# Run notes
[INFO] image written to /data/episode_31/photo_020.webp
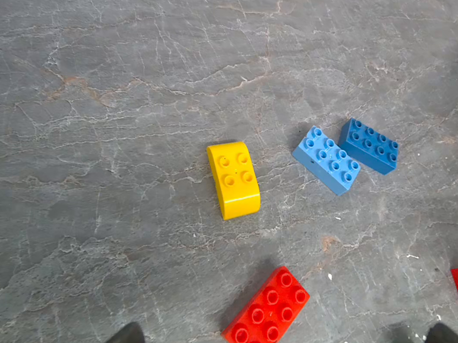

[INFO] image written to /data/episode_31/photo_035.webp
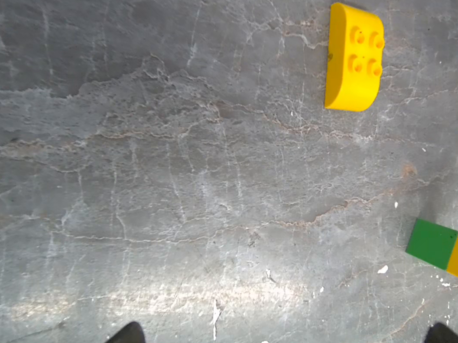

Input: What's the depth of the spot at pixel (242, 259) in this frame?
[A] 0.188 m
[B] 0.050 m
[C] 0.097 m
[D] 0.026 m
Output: A
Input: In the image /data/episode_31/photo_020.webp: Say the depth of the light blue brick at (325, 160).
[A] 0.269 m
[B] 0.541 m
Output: A
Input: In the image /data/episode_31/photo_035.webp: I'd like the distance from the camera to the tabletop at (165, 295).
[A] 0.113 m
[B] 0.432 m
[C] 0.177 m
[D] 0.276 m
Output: C
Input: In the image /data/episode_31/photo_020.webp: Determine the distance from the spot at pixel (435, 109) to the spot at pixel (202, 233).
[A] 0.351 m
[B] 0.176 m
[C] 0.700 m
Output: A
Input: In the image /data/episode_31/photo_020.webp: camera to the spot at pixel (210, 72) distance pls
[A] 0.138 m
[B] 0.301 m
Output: B
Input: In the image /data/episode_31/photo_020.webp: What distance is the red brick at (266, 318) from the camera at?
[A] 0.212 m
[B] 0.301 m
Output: A
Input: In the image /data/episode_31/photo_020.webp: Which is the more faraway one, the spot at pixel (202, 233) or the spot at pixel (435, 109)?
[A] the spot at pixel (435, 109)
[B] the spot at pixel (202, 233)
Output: A
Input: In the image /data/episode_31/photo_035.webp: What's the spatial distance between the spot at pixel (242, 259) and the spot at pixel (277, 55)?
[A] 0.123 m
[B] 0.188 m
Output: A
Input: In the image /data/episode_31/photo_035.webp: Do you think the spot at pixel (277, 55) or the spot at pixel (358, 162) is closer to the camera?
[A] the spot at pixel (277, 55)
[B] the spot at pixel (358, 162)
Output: A
